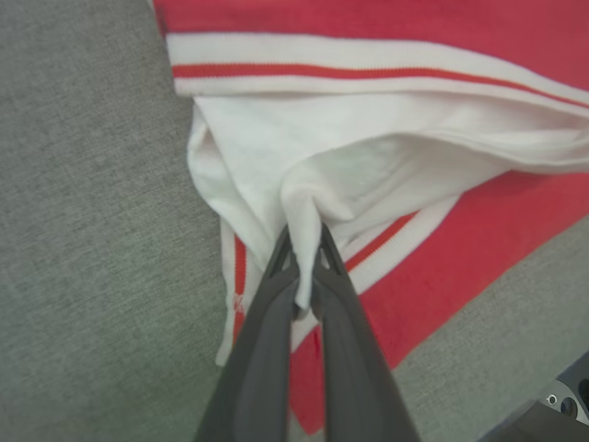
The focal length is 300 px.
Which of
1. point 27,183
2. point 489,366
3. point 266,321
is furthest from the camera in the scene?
point 489,366

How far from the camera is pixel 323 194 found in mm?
96

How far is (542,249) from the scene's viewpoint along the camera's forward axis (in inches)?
5.20

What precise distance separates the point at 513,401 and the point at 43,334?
0.631 ft

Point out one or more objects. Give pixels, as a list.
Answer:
- white sleeve (392,141)

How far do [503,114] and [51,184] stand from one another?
17.1 cm

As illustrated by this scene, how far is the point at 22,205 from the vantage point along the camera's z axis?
0.101 m

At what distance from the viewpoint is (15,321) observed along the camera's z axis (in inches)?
3.92

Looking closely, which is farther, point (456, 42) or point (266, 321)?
point (456, 42)

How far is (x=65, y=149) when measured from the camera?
0.342ft

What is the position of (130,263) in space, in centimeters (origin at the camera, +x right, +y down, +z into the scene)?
(-5.8, 1.5, 10.6)

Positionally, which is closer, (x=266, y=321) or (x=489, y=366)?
(x=266, y=321)

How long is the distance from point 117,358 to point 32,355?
1.13 inches

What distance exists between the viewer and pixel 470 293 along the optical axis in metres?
0.124

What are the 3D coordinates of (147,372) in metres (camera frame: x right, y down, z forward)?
(-0.052, 0.054, 0.106)

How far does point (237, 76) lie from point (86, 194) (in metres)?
0.068

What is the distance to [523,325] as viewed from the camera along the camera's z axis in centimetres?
13.1

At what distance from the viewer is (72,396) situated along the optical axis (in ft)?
0.335
